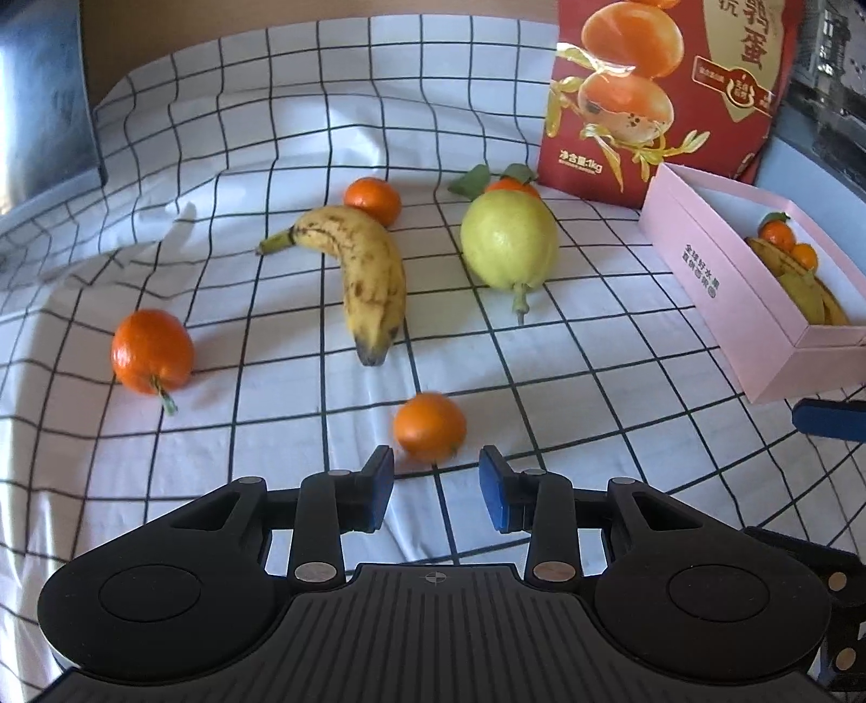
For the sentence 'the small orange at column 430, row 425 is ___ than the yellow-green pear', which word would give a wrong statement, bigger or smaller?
Bigger.
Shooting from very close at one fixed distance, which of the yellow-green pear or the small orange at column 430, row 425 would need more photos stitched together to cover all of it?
The yellow-green pear.
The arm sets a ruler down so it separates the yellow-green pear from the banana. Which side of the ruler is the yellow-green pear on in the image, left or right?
Right.
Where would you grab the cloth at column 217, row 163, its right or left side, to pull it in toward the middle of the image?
Right.
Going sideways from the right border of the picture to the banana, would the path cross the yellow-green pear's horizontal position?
Yes.
